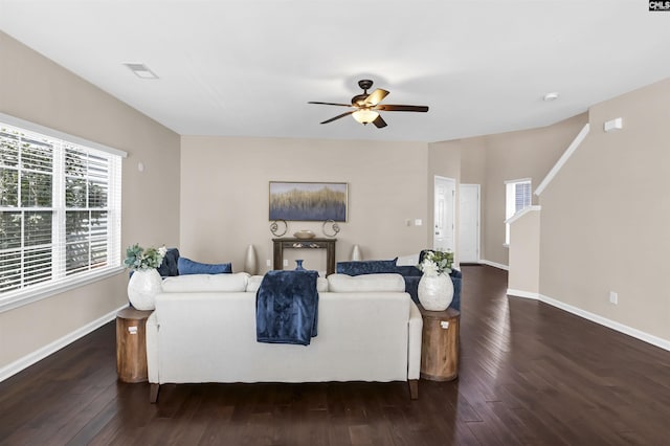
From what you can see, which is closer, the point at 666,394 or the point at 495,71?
the point at 666,394

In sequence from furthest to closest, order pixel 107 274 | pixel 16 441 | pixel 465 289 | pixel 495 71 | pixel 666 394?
pixel 465 289 → pixel 107 274 → pixel 495 71 → pixel 666 394 → pixel 16 441

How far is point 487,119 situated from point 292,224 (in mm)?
3768

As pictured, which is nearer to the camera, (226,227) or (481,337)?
(481,337)

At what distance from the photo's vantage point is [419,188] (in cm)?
697

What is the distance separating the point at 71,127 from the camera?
3.71 metres

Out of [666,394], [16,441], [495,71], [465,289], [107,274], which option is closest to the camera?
[16,441]

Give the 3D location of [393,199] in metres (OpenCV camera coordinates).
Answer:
(1.13, -0.46, 6.93)

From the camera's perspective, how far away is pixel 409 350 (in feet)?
8.50

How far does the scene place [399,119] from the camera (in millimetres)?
5359

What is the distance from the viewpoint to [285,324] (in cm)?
246

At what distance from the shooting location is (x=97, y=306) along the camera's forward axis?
13.7ft

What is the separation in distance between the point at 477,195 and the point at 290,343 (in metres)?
7.90

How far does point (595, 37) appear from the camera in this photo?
285 centimetres

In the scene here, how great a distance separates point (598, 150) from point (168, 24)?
5045 millimetres

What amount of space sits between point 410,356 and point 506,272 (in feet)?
20.3

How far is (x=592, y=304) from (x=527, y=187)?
3.77m

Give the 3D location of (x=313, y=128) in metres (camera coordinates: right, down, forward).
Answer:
(-0.36, -1.58, 5.91)

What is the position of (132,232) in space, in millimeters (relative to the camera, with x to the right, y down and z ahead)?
(-2800, 137, 4914)

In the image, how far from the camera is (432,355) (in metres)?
2.85

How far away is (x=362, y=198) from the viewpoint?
6867 millimetres

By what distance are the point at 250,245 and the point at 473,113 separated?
4295 mm

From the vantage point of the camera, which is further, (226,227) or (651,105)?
(226,227)
